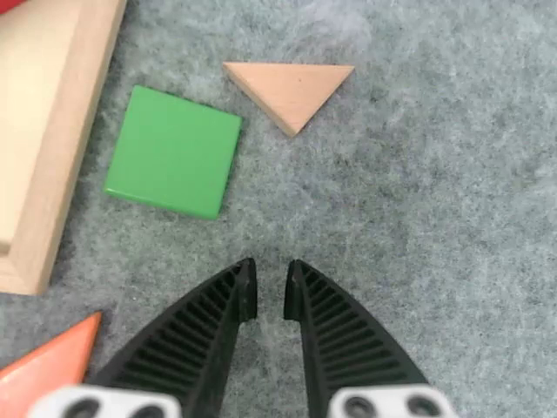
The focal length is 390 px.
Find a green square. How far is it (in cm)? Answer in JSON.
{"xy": [177, 143], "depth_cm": 12.1}
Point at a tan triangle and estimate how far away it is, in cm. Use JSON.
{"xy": [291, 91], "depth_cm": 13.3}
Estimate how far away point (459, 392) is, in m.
0.15
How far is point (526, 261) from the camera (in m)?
0.16
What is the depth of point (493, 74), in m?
0.16
